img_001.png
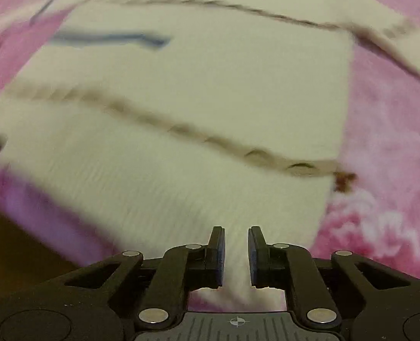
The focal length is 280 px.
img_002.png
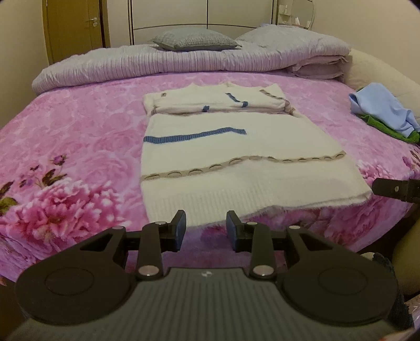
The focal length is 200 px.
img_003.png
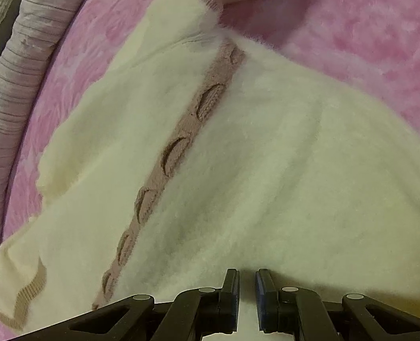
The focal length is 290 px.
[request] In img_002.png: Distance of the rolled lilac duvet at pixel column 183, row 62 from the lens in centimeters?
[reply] 83.3
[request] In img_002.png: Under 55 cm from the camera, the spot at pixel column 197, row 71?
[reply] nope
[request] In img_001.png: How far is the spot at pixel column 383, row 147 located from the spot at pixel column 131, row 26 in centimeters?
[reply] 33.5
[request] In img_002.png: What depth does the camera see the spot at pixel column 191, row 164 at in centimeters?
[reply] 33.1
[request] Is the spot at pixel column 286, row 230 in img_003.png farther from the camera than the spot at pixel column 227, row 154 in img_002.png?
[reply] nope
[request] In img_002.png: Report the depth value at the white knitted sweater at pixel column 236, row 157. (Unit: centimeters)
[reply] 34.2
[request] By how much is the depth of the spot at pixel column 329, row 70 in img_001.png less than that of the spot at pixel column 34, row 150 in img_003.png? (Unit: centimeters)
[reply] 12.1
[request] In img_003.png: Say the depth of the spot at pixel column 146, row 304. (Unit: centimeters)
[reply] 8.3
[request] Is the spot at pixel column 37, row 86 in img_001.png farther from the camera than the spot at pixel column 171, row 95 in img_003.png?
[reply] yep
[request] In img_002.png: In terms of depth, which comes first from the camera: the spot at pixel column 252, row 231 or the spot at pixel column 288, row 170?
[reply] spot at pixel column 252, row 231
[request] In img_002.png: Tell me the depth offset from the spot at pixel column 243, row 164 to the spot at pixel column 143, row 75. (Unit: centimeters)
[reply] 51.2
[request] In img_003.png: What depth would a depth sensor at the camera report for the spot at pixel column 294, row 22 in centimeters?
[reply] 15.2
